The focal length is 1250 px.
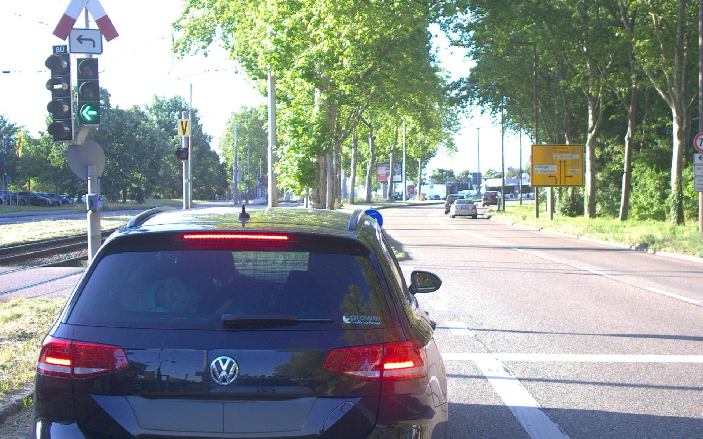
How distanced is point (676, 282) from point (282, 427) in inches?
764

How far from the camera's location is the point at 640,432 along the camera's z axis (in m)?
8.34

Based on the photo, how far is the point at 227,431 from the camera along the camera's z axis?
4784 mm

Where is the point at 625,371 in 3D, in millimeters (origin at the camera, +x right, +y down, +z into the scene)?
(2447, 1375, 11104)

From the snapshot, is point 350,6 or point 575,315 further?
point 350,6

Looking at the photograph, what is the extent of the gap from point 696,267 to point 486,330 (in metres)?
15.6

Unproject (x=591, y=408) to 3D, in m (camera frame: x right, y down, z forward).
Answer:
(1.76, 1.40, 9.12)

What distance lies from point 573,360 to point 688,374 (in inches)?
43.4

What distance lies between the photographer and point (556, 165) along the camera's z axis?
6737 centimetres

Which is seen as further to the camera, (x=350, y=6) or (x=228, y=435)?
(x=350, y=6)

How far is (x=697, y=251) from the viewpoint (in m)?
33.4

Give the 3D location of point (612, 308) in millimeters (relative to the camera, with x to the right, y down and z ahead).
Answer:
(3627, 1287, 17302)

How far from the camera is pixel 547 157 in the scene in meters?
67.4

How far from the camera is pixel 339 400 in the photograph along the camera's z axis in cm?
472

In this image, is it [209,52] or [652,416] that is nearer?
[652,416]

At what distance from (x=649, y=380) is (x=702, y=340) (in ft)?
10.5

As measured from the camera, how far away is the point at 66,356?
16.4 ft

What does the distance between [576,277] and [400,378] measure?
1987 cm

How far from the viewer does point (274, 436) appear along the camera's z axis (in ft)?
15.6

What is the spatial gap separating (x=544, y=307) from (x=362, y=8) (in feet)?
84.2

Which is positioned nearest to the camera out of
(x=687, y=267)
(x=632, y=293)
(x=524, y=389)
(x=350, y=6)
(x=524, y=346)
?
(x=524, y=389)

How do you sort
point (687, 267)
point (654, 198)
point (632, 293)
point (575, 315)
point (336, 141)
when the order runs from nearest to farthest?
1. point (575, 315)
2. point (632, 293)
3. point (687, 267)
4. point (336, 141)
5. point (654, 198)

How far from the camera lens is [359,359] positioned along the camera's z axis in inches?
188
